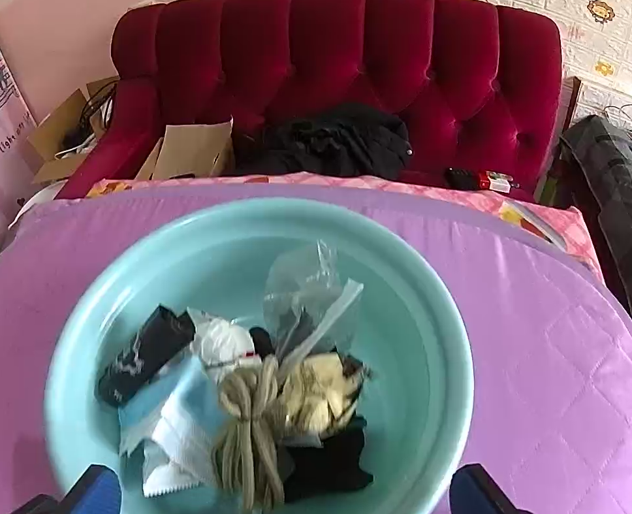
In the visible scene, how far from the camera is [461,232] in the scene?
1.321ft

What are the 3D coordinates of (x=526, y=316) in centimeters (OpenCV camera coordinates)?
(19.2, 4.4, 32.8)

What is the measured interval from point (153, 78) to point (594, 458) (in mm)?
1256

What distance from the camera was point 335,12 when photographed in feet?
2.95

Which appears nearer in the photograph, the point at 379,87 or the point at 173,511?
the point at 173,511

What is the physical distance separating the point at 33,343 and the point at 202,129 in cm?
84.3

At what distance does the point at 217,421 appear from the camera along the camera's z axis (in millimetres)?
238

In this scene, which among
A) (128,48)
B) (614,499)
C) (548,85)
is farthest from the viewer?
(128,48)

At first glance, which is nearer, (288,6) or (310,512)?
(310,512)

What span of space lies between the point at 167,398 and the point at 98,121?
3.575ft

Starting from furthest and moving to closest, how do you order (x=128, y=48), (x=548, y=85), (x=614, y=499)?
1. (x=128, y=48)
2. (x=548, y=85)
3. (x=614, y=499)

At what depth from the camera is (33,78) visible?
1.17 m

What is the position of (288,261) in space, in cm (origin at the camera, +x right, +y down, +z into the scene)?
(-2.0, 0.3, 29.5)

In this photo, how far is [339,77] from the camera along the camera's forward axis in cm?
98.3

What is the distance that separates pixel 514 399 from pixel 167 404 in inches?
10.16

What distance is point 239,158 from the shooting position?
1.06 meters

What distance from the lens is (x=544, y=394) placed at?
0.28 metres

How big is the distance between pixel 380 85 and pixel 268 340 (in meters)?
0.88

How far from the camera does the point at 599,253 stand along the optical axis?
91.2 centimetres

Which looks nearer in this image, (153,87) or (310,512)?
(310,512)

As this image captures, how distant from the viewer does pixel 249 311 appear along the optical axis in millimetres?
336

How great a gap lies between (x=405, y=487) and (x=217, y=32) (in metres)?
1.11

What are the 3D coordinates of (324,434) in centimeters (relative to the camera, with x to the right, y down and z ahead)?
(0.6, 10.3, 21.7)
